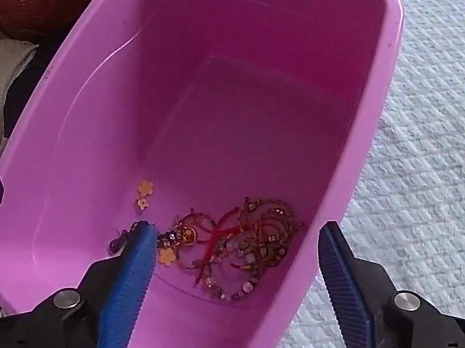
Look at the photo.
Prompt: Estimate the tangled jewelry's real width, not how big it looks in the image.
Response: 0.110 metres

